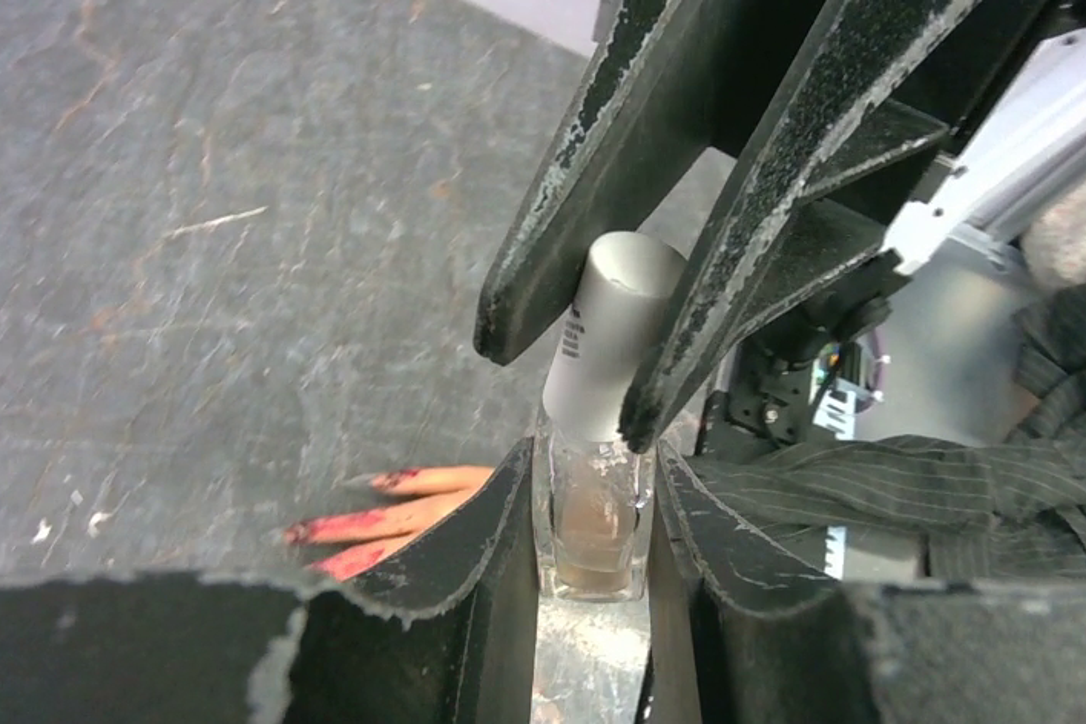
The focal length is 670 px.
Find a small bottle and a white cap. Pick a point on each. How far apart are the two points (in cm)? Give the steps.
Small bottle: at (591, 479), depth ≈ 11.0 cm
White cap: at (609, 336), depth ≈ 9.0 cm
Gap across the image ≈ 2.3 cm
Depth gap = 11.0 - 9.0 = 2.0 cm
Distance = sqrt(gap across the image^2 + depth gap^2) = sqrt(2.3^2 + 2.0^2) = 3.0 cm
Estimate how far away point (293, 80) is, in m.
0.561
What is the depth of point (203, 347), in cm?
42.9
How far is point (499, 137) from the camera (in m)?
0.606
